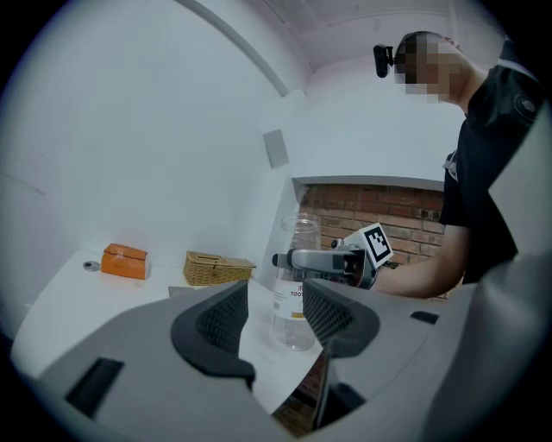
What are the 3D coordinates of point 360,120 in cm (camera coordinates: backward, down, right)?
(-59.9, -60.8, 51.5)

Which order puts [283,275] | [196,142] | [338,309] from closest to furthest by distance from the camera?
1. [338,309]
2. [283,275]
3. [196,142]

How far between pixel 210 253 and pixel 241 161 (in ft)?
1.671

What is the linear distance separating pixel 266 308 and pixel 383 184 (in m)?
0.785

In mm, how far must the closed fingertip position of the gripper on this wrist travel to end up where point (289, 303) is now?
76

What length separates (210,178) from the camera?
0.556 m

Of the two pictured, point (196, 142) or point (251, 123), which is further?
point (251, 123)

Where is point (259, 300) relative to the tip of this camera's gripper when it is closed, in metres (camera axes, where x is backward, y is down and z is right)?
(-0.367, 0.277, -0.075)

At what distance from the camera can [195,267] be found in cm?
41.9

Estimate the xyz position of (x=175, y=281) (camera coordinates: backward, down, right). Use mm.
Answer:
(-387, 231, -372)

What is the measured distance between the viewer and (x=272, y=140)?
2.379 feet

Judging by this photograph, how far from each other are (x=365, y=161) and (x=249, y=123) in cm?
67.0

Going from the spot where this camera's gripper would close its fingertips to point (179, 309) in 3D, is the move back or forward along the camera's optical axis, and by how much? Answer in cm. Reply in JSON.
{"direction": "back", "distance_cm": 6.3}

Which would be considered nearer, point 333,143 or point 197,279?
point 197,279

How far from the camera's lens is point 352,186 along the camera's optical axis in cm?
69.1

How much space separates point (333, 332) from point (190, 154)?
0.668 m

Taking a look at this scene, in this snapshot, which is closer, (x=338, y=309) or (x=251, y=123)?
(x=338, y=309)

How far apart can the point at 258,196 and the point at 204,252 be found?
1.433 feet

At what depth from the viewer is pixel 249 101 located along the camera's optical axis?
2.031 feet

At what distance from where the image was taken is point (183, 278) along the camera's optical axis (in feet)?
1.408

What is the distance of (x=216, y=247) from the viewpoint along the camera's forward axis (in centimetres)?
62.4

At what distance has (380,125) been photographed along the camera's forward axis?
1.696 feet

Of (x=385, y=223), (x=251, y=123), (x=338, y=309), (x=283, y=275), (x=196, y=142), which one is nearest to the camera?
(x=338, y=309)

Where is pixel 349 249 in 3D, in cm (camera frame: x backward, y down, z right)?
(-18.5, 4.7, 11.5)

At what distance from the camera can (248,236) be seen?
2.501ft

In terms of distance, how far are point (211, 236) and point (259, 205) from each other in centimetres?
32.9

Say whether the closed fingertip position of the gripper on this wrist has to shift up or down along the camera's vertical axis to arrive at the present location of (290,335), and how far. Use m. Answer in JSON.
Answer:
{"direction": "down", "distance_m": 0.108}
